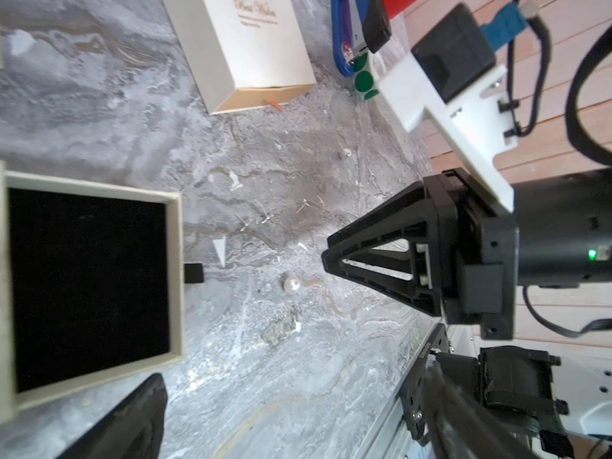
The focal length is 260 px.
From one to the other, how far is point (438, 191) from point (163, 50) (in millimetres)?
187

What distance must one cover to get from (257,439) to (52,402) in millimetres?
122

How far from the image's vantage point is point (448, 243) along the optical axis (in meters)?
0.137

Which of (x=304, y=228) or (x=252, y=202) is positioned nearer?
(x=252, y=202)

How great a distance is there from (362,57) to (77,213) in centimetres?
33.7

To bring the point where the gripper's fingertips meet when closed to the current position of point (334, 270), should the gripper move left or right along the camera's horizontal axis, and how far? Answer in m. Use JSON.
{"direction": "right", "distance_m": 0.025}

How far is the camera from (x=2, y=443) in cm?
9.0

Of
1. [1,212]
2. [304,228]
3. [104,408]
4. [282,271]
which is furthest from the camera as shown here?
[304,228]

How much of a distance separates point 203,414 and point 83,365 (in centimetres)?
7.9

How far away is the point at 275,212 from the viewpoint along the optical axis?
212mm

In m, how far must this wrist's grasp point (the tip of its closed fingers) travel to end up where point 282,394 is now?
0.119

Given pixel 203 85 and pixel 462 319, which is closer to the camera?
pixel 462 319

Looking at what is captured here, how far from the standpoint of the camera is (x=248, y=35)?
167 mm

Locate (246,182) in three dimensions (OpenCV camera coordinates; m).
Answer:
(-0.046, -0.033, 0.194)

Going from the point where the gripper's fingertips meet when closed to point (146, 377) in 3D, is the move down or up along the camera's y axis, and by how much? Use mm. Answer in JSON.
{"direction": "down", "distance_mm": 20}

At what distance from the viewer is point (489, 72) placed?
0.400ft

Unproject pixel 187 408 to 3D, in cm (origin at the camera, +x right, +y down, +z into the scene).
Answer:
(-6.8, 9.6, 14.1)

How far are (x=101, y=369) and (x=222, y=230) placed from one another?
94 millimetres

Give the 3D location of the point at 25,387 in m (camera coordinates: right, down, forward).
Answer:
(-0.097, 0.051, 0.082)

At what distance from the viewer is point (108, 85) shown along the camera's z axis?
0.439 ft

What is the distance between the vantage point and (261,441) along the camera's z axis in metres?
0.174

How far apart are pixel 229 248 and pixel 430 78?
0.145 meters

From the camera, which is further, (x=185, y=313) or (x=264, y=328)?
(x=264, y=328)

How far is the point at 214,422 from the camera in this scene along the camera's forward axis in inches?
5.98

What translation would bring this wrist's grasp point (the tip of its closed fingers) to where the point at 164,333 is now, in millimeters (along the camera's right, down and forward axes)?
(-63, -6, 24)

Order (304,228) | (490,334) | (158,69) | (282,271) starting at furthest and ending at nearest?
(304,228), (282,271), (158,69), (490,334)

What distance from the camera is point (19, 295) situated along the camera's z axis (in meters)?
0.085
